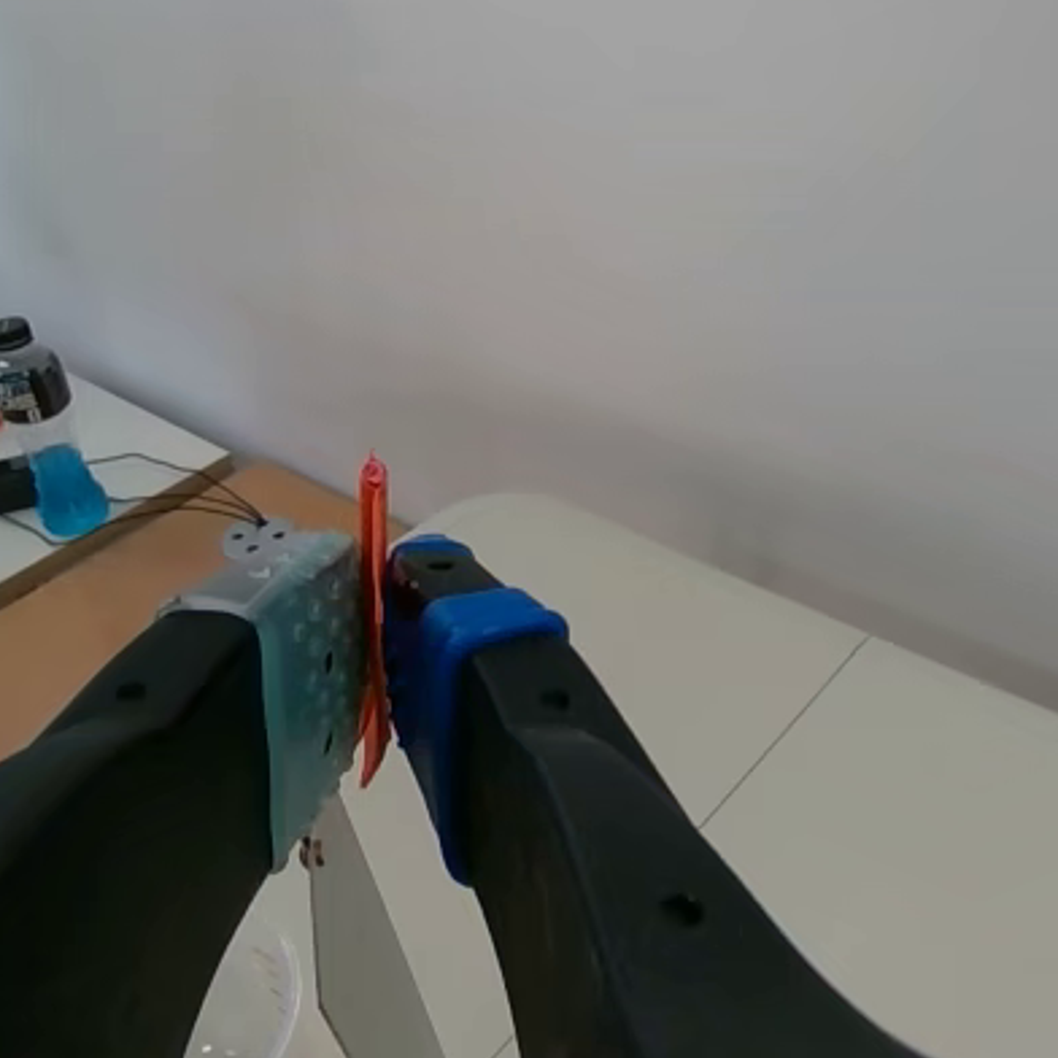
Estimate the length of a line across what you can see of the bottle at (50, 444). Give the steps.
Physical span ~ 22.9 cm
Edge pixels: (3, 318), (84, 533)
Apparent span = sqrt((84 - 3)**2 + (533 - 318)**2) = 230 px
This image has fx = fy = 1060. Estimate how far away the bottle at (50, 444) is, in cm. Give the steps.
Depth = focal length * physical span / apparent span = 1060 * 22.9 / 230 = 105.5 cm
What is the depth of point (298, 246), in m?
0.948
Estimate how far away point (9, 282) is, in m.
1.388
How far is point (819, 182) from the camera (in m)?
0.602
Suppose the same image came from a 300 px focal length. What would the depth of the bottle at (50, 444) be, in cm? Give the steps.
Depth = focal length * physical span / apparent span = 300 * 22.9 / 230 = 29.9 cm
